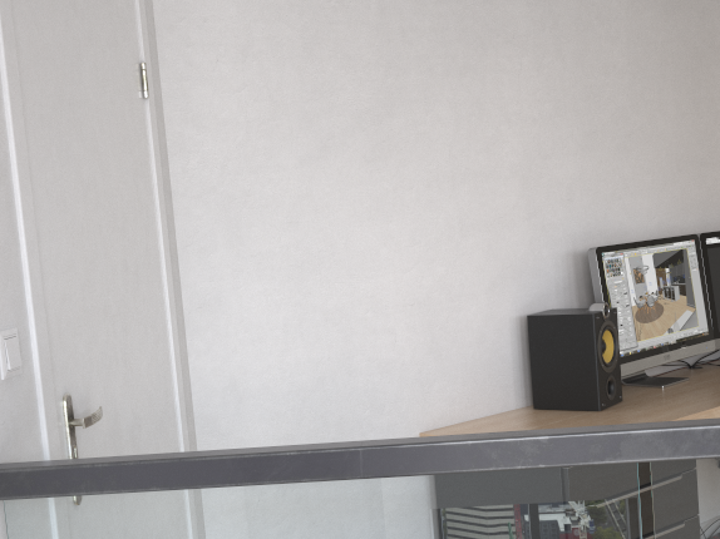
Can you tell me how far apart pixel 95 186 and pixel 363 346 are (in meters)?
1.27

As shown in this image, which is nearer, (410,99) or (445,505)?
(445,505)

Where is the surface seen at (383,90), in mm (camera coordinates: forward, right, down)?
(3509, 71, -555)

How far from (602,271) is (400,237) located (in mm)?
820

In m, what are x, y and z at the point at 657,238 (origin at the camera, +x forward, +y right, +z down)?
(4.41, 1.16, -0.12)

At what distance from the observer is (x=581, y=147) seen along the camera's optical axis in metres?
4.12

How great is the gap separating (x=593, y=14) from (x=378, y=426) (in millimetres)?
1785

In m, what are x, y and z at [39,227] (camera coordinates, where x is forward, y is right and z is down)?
(2.03, -0.59, -0.08)

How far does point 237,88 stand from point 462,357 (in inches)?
46.8

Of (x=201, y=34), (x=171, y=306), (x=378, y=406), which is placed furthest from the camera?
(x=378, y=406)

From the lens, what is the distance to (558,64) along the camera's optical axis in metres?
4.05

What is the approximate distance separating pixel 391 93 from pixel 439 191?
1.18 ft

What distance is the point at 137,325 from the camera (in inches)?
102

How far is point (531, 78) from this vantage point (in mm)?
3951

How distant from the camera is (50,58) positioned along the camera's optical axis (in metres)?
2.17

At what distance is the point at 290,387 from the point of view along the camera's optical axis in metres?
3.25

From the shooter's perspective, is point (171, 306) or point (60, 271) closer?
point (60, 271)

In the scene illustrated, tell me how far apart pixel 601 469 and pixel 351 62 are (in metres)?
2.04

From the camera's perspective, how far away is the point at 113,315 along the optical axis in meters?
2.41

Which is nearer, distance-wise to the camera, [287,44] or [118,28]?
[118,28]

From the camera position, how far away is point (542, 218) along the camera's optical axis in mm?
3975

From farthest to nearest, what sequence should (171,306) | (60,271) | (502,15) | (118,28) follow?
(502,15) > (171,306) > (118,28) > (60,271)

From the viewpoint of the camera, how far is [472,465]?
165cm
